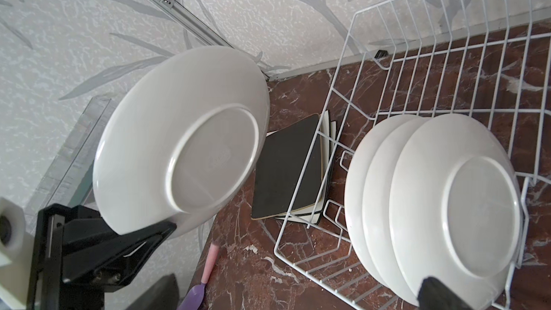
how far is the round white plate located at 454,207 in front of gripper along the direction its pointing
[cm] Approximately 12.2 cm.
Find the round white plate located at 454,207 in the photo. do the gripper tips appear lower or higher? In the photo, the gripper tips appear lower than the round white plate located at 454,207.
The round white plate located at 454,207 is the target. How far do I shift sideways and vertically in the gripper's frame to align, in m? Go 0.152 m to the right and 0.069 m down.
